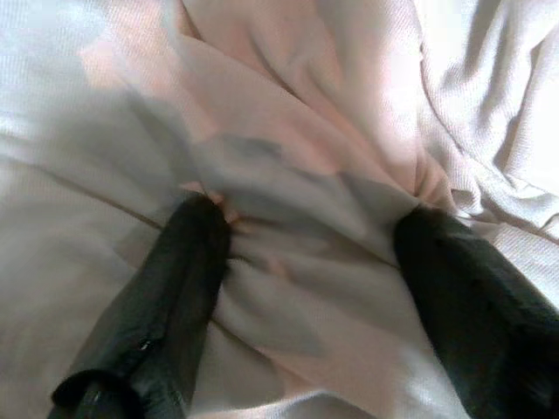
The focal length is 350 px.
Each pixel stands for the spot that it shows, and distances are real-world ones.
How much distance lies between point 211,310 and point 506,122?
88 mm

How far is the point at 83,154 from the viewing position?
0.314 feet

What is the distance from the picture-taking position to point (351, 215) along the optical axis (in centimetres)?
8.9

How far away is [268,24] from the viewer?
0.086m

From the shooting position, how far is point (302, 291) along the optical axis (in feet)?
0.287

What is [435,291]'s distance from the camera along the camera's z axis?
0.078 m

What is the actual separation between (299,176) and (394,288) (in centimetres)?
3.6

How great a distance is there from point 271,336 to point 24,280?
63mm

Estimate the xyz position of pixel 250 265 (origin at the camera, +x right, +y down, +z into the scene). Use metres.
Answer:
(-0.008, 0.016, 0.092)

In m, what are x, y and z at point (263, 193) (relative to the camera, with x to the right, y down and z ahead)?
(-0.004, -0.003, 0.088)

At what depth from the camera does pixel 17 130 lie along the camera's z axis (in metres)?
0.096

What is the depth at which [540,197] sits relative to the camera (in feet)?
0.308

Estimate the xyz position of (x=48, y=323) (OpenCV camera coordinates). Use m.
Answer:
(-0.054, 0.027, 0.082)

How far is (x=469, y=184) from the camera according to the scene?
0.095 metres

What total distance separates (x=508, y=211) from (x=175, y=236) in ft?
0.284

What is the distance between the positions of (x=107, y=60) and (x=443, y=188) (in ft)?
0.309

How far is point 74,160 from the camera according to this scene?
9.5cm
